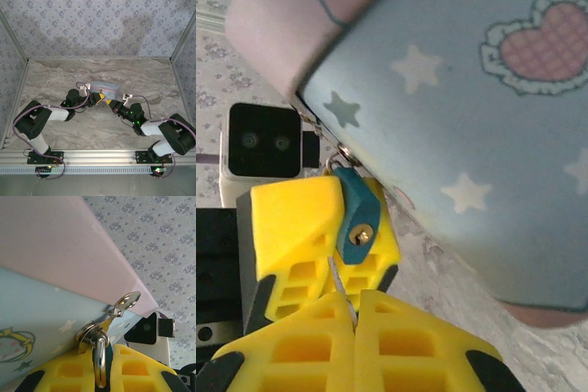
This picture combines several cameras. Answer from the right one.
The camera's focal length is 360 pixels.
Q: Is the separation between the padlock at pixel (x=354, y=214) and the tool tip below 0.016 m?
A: no
